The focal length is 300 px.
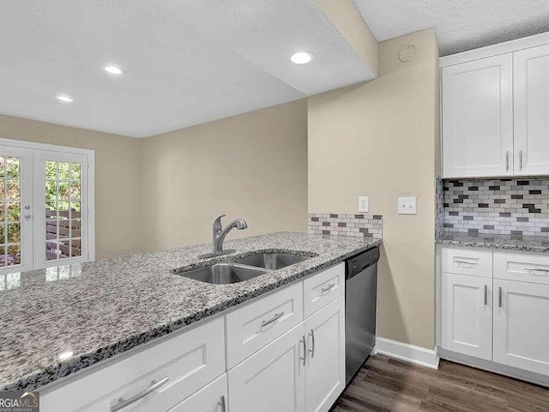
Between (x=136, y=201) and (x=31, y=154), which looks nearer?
(x=31, y=154)

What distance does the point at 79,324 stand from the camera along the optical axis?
76 cm

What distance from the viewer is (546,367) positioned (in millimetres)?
1759

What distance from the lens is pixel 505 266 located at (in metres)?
1.87

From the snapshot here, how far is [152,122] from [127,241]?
2224 mm

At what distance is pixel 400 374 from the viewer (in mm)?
1967

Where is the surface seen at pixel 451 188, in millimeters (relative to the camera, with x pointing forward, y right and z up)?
(2523, 1543, 156)

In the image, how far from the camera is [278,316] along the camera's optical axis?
46.0 inches

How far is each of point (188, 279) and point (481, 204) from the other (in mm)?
2398

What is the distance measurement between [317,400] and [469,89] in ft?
7.51

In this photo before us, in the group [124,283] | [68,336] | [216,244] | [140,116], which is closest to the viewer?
[68,336]

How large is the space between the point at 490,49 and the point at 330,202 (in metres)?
1.59

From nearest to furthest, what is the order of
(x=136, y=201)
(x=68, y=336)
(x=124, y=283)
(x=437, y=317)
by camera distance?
(x=68, y=336)
(x=124, y=283)
(x=437, y=317)
(x=136, y=201)

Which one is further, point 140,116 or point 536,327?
point 140,116

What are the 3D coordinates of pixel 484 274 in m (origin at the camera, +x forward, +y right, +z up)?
(1.93, 1.41, -0.46)

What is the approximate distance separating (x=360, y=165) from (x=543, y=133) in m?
1.21

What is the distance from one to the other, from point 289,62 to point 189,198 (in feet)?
10.3

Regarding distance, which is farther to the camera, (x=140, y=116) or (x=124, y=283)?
(x=140, y=116)

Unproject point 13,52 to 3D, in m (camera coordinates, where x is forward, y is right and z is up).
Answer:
(2.41, -2.03, 1.19)

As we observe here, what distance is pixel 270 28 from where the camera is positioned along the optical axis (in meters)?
1.66

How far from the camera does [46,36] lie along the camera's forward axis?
7.09 feet

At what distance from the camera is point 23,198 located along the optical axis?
4.26 metres

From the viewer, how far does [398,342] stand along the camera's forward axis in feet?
7.15
